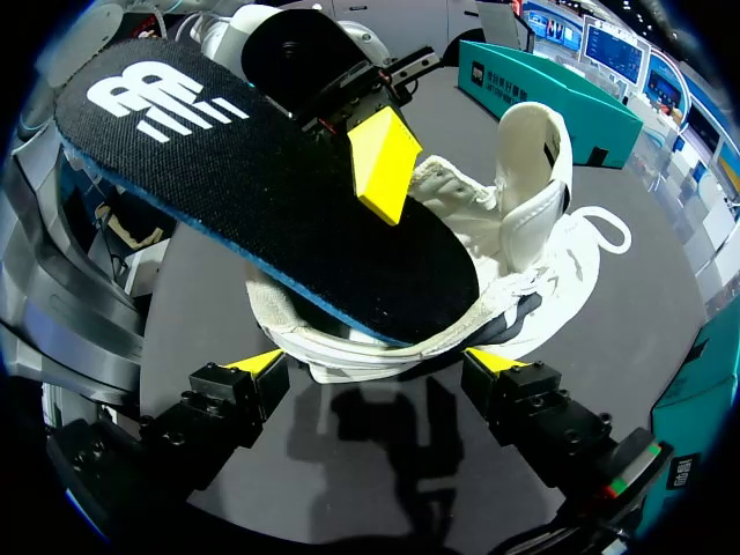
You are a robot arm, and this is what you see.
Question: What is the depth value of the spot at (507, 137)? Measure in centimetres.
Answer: Depth: 10.4 cm.

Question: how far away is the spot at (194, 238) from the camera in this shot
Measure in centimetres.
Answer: I'd estimate 28.6 cm.

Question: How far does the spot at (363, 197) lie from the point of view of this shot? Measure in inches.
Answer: I'd say 3.0 in.

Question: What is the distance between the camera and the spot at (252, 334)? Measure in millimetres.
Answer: About 207 mm from the camera.

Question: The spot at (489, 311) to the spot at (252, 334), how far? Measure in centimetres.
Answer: They're about 20.4 cm apart.

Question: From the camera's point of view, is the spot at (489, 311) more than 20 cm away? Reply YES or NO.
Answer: NO

